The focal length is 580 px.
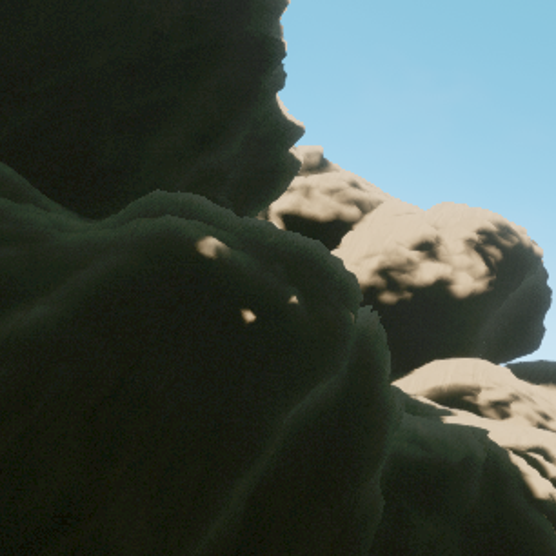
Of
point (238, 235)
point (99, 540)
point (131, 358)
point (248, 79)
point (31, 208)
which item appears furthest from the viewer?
point (248, 79)

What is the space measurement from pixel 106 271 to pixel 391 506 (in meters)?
15.7

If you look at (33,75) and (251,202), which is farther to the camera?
(251,202)

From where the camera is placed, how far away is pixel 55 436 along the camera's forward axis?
1119cm

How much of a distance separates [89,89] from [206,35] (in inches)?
300

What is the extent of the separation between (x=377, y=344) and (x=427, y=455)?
6652 millimetres

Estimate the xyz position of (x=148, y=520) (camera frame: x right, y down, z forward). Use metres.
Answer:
(-2.53, 4.69, 12.16)

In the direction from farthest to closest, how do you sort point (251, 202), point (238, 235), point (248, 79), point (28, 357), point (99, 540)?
point (251, 202), point (248, 79), point (238, 235), point (28, 357), point (99, 540)

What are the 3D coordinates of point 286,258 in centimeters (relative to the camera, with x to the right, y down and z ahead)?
(29, -70, 1814)

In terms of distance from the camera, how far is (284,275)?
16738 mm

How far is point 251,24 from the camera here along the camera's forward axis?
38124 millimetres

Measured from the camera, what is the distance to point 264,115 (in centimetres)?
4433

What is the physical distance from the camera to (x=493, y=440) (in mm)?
30843

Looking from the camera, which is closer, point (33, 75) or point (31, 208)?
point (31, 208)

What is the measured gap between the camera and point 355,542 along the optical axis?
1848cm

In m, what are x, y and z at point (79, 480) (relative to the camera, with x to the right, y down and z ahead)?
(-3.50, 3.51, 10.93)

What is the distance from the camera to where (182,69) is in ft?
98.4

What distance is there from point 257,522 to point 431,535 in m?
8.66

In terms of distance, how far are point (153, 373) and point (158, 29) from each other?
22708mm

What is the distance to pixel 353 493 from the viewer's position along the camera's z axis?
1787 cm

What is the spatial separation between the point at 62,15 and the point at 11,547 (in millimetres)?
24778

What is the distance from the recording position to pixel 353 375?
1962 cm

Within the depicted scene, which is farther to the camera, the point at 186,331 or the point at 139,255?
the point at 139,255
